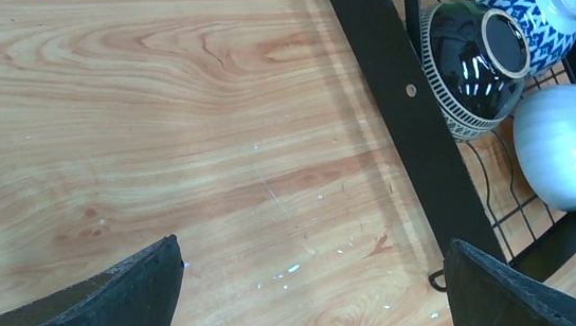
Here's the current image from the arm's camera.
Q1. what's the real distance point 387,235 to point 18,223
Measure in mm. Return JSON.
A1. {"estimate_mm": 234}

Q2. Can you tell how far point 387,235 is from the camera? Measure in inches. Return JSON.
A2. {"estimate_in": 13.3}

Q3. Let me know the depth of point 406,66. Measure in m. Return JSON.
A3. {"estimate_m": 0.303}

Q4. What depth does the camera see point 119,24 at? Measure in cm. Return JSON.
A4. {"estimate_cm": 28.8}

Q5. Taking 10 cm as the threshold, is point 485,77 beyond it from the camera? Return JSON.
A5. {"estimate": true}

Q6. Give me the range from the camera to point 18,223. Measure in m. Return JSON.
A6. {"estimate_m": 0.234}

